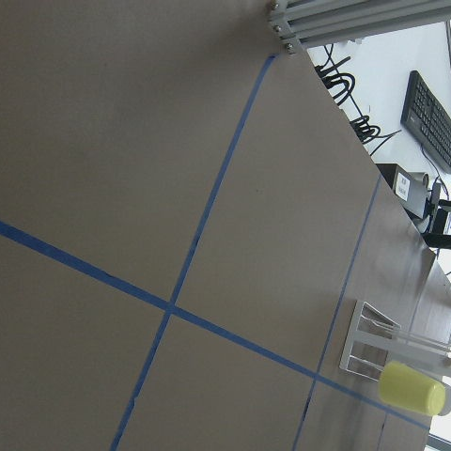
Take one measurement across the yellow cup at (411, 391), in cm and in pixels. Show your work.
Actual size ≈ 6.7 cm
Opposite edges: (406, 409), (418, 371)
Apparent size = √((418 − 406)² + (409 − 371)²) = 40 px
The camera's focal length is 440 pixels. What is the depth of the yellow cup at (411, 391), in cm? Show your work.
Depth = focal length × actual size / apparent size = 440 × 6.7 / 40 = 73.7 cm
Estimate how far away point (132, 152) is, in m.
0.43
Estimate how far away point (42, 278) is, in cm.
37.9
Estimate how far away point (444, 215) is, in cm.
136.0
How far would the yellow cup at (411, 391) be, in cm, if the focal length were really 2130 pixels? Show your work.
Depth = focal length × actual size / apparent size = 2130 × 6.7 / 40 = 356.8 cm
